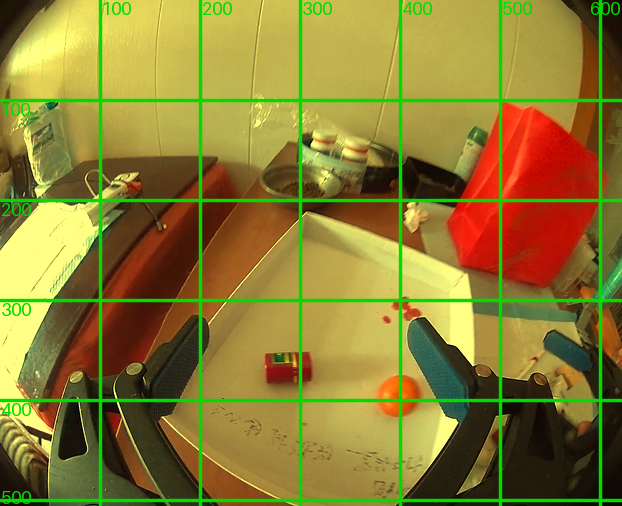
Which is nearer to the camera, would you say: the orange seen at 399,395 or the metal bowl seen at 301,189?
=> the orange
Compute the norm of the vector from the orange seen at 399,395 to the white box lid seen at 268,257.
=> 19.8cm
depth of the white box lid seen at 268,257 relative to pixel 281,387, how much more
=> 7.2cm
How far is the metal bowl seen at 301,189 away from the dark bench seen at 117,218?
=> 45.8cm
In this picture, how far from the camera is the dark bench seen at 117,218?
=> 44.6cm
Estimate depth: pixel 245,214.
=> 37.9cm
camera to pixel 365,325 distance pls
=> 25.9cm
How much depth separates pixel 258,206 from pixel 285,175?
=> 6.1cm
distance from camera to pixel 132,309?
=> 36.8cm
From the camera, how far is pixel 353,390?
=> 20.2cm
